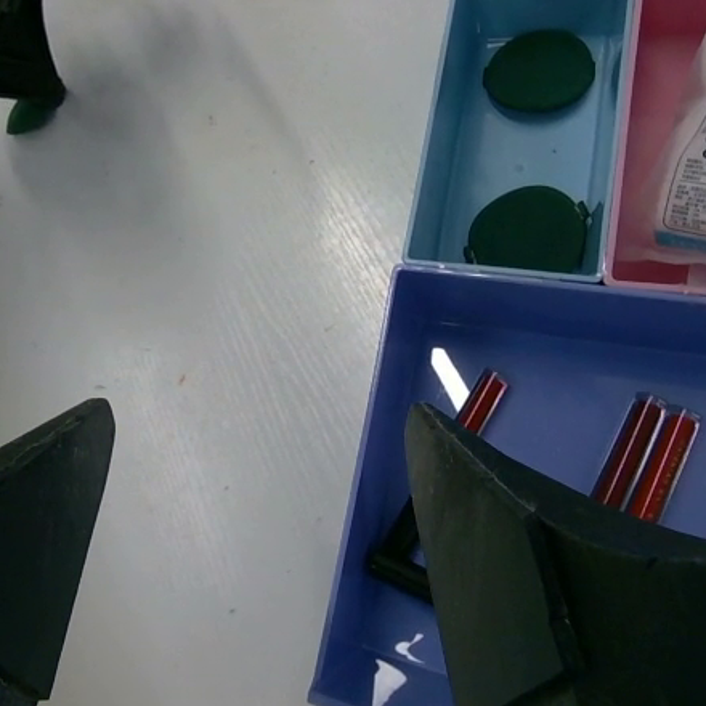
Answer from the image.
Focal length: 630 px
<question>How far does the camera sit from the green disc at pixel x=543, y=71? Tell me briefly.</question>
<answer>31.8 cm or so.</answer>
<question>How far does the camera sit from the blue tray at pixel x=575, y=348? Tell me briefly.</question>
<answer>28.6 cm or so.</answer>
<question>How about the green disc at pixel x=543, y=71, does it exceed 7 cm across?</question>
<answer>No.</answer>
